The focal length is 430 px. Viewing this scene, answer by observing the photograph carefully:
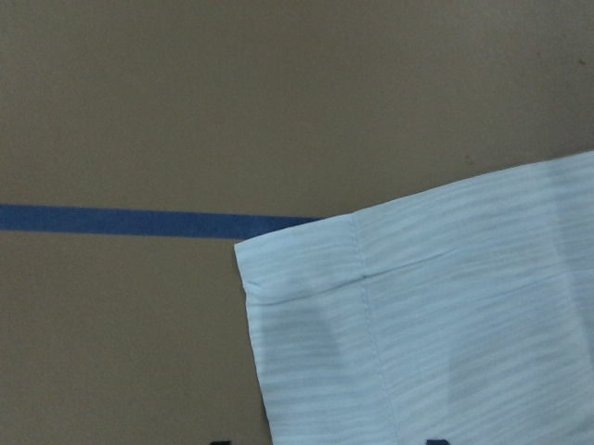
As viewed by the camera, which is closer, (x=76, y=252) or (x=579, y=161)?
(x=76, y=252)

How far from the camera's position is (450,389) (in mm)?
173

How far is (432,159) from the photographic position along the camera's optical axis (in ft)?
0.593

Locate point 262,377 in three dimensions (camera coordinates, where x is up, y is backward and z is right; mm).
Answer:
(-60, -168, -14)

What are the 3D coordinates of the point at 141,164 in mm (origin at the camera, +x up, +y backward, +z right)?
(24, -169, -61)

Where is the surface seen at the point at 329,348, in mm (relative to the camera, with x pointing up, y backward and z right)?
(-49, -171, 13)

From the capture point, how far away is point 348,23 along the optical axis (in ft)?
0.593

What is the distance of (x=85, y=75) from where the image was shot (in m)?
0.169

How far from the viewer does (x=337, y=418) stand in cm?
16.9

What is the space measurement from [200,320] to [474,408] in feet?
0.380

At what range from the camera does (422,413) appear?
172 millimetres

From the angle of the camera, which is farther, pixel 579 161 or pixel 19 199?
pixel 579 161

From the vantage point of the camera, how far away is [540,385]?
0.177m

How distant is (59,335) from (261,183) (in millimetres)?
96

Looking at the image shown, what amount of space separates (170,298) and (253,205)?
49mm

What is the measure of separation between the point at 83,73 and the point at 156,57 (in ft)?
0.095

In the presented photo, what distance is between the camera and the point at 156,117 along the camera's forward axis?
6.73 inches

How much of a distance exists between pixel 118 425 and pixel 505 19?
0.756 ft

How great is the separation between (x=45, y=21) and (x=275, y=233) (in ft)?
0.404

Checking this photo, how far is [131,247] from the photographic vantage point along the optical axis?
16.7 centimetres

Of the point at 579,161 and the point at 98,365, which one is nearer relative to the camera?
the point at 98,365
